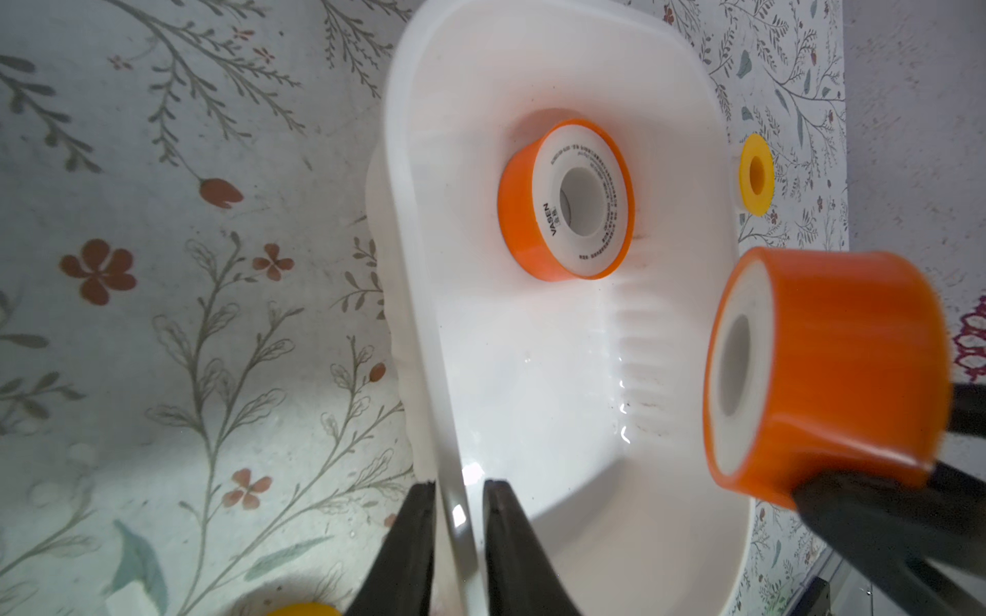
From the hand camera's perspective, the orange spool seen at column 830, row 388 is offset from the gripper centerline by 4.1 cm up.
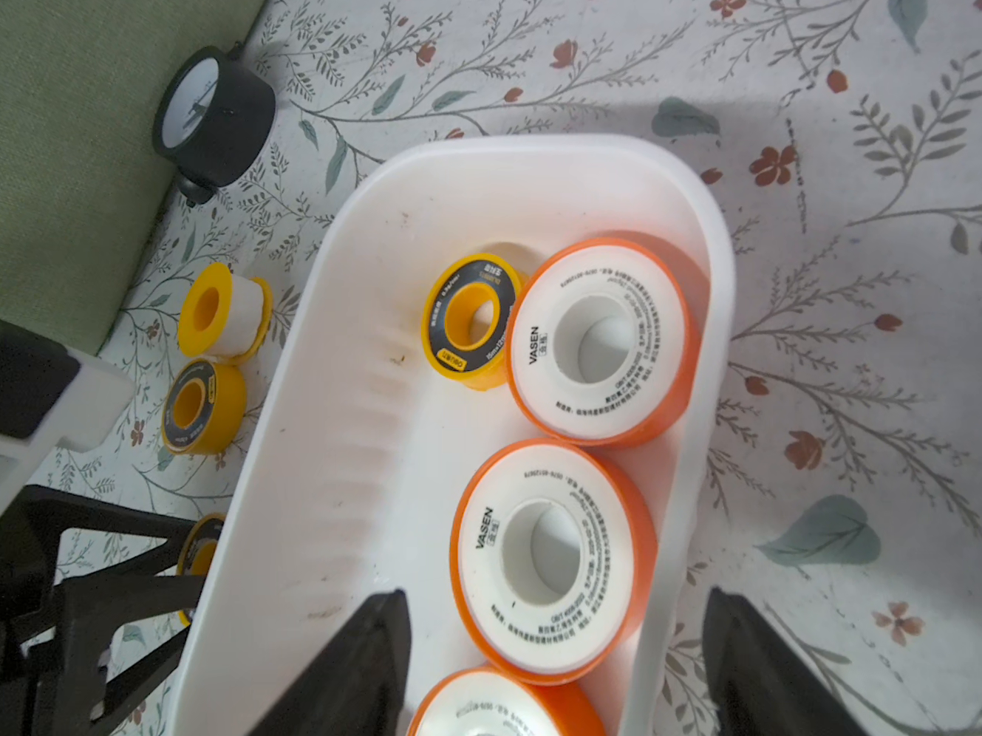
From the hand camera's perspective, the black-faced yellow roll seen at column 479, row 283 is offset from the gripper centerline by 1.2 cm up.
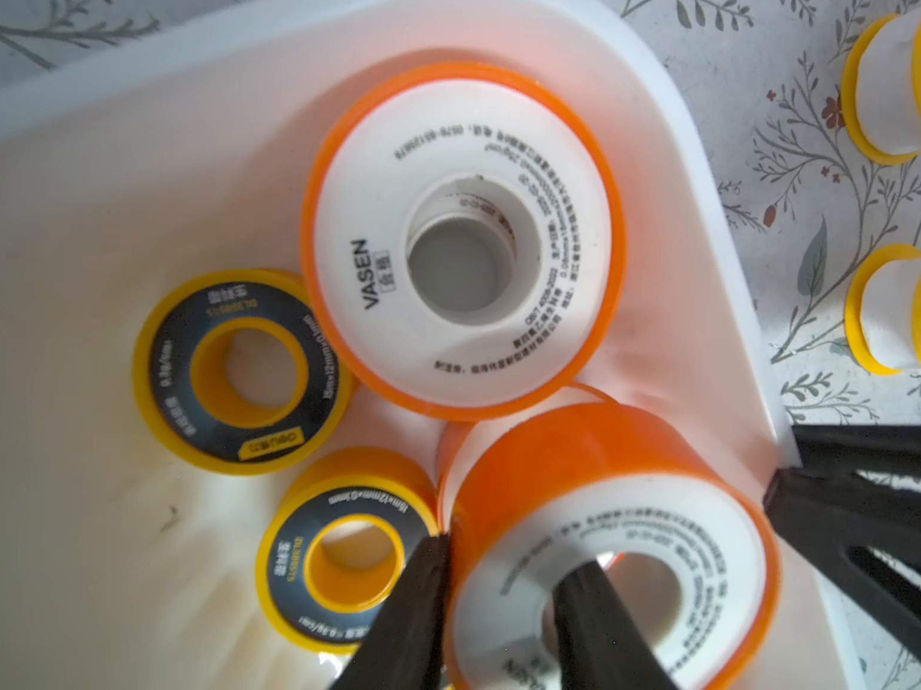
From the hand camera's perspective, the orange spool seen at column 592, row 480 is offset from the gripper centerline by 3.4 cm up.
